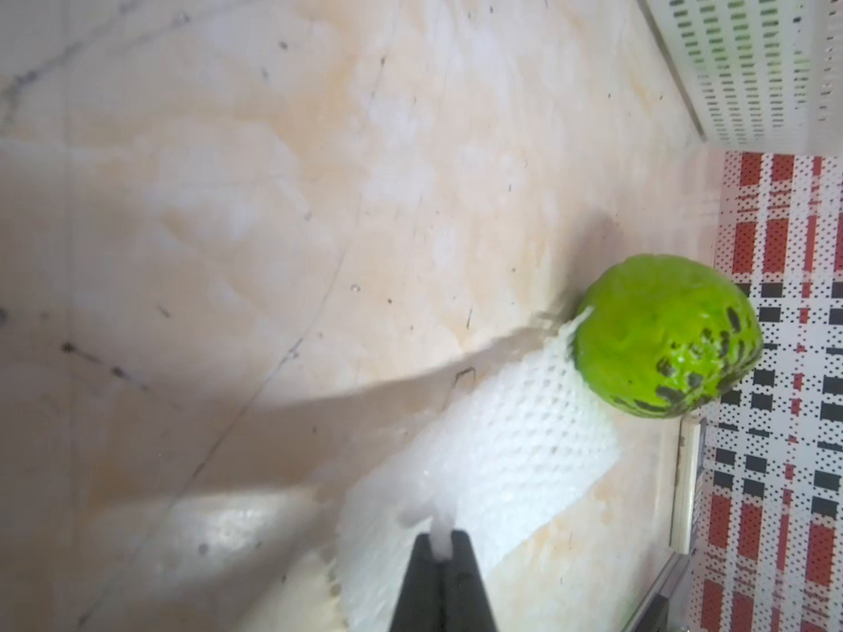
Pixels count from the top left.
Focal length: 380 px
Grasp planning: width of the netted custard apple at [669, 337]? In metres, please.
It measures about 0.069 metres.
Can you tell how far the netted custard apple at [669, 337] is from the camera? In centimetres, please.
Somewhere near 14.9 centimetres.
